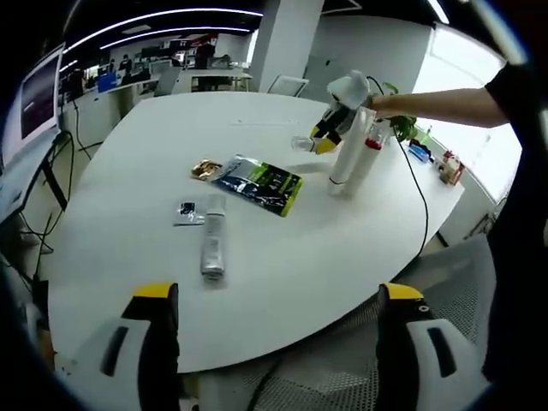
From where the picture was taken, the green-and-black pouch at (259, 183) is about 34 cm away.
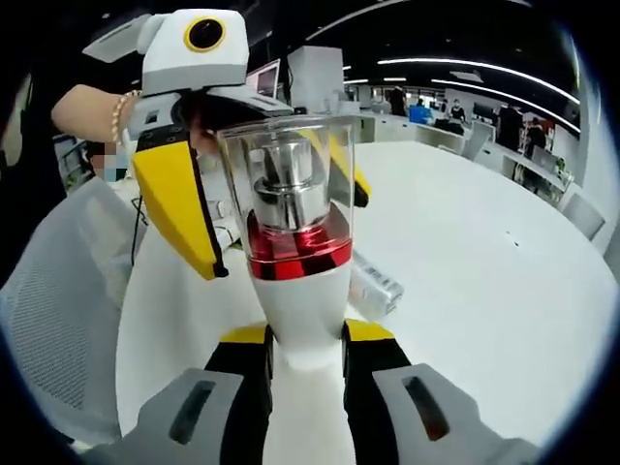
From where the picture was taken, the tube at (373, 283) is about 17 cm away.
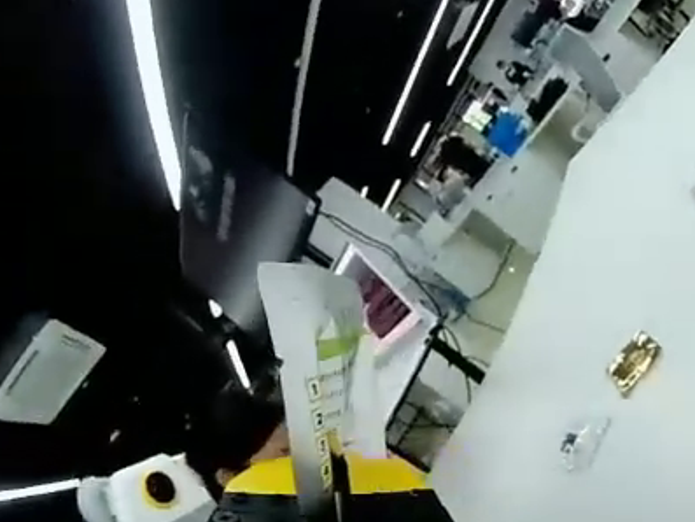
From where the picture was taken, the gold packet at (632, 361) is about 29 cm away.
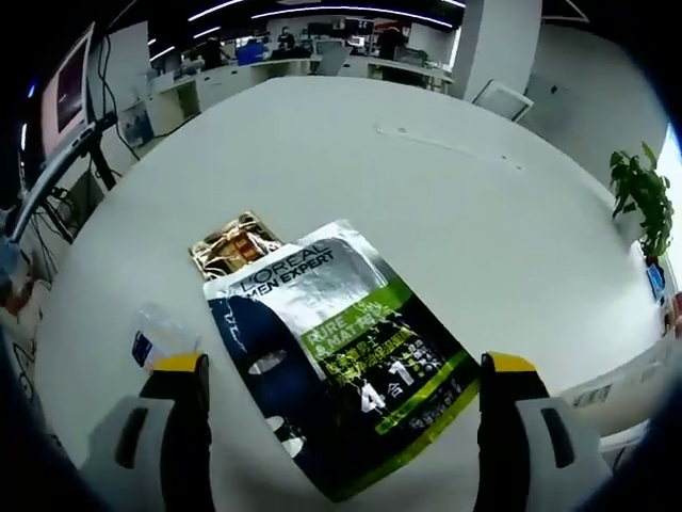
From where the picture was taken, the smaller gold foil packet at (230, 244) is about 16 cm away.
